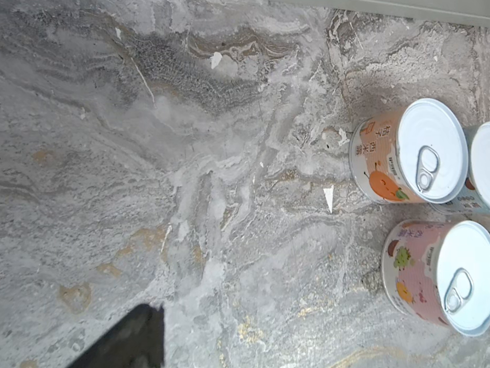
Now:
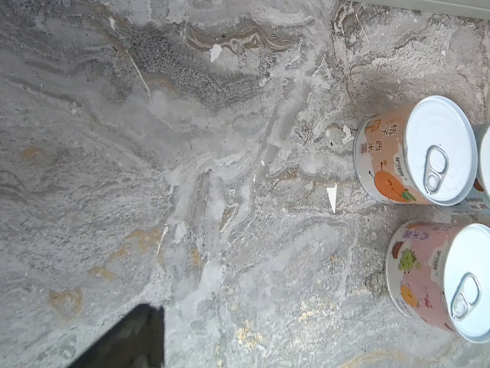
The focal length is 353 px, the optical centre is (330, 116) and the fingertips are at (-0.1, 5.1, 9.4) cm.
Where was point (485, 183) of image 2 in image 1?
[476, 182]
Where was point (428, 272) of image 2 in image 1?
[421, 268]
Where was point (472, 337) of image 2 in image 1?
[466, 330]
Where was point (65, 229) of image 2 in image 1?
[74, 228]
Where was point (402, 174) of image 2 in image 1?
[395, 173]
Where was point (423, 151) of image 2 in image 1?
[415, 151]
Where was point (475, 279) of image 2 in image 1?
[467, 274]
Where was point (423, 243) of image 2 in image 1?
[417, 241]
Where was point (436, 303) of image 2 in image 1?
[430, 297]
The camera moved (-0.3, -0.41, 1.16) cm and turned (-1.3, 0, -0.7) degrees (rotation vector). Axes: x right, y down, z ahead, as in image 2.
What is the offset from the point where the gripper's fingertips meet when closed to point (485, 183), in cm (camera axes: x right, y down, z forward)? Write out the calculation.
Match in image 1: (476, 182)
Lens distortion: small
With the camera's turn undone = (476, 182) rotated by (1.3, 0, 0.7) degrees = (475, 176)
Shift in x = 475 − 485 = -10 px
Pixels from centre = 475 − 330 = 145 px
Depth = (focal length × move right − pixels from centre × move ahead) / shift = (353 × (-0.3) − 145 × 1.16) / (-10) = (-105.9 − 168.2) / (-10) = -274.1 / (-10) = 27.4 cm
Right of the camera ≈ 12.1 cm
Down from the camera ≈ 4.8 cm
From the fingertips = (right, down, depth) − fingertips = (12.1, 4.8, 27.4) − (-0.1, 5.1, 9.4) = (12.2, -0.3, 18.0) cm
Would the fingertips close on that exact spot? no
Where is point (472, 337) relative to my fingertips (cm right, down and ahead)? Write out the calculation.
Match in image 1: (466, 330)
Lens distortion: small
With the camera's turn undone = (466, 330) rotated by (1.3, 0, 0.7) degrees = (462, 321)
Shift in y = 321 − 337 = -16 px
Pixels from centre = 321 − 116 = 205 px
Depth = (focal length × move down − pixels from centre × move ahead) / shift = (353 × (-0.41) − 205 × 1.16) / (-16) = (-144.73 − 237.8) / (-16) = -382.53 / (-16) = 23.9 cm
Right of the camera ≈ 9.7 cm
Down from the camera ≈ 13.9 cm
From the fingertips = (right, down, depth) − fingertips = (9.7, 13.9, 23.9) − (-0.1, 5.1, 9.4) = (9.8, 8.8, 14.5) cm
Would the fingertips close on that exact spot? no
